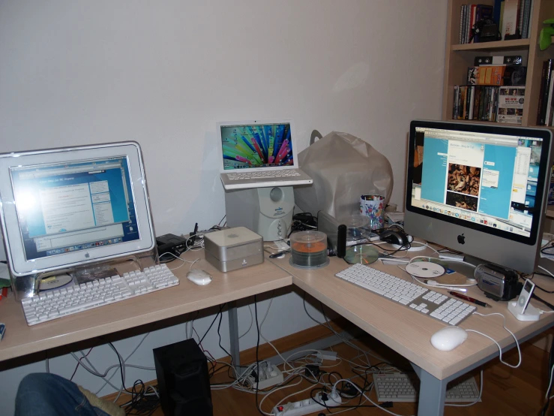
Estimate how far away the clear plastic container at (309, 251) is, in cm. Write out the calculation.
Opposite edges: (290, 250), (328, 250)
Actual size parallel to the image plane ≈ 13.1 cm
Apparent size = 328 - 290 = 38 px
Focal length ≈ 440 px
Depth = focal length * actual size / apparent size = 440 * 13.1 / 38 = 151.7 cm
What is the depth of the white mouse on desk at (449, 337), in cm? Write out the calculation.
Opposite edges: (434, 347), (463, 329)
Actual size parallel to the image plane ≈ 8.1 cm
Apparent size = sqrt((463 - 434)^2 + (347 - 329)^2) = 34 px
Depth = focal length * actual size / apparent size = 440 * 8.1 / 34 = 104.8 cm
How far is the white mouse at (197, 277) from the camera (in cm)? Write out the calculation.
Opposite edges: (188, 271), (210, 282)
Actual size parallel to the image plane ≈ 7.9 cm
Apparent size = sqrt((210 - 188)^2 + (282 - 271)^2) = 25 px
Depth = focal length * actual size / apparent size = 440 * 7.9 / 25 = 139.0 cm
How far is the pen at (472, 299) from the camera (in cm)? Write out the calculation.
Opposite edges: (449, 291), (490, 307)
Actual size parallel to the image plane ≈ 12.6 cm
Apparent size = sqrt((490 - 449)^2 + (307 - 291)^2) = 44 px
Depth = focal length * actual size / apparent size = 440 * 12.6 / 44 = 126.0 cm
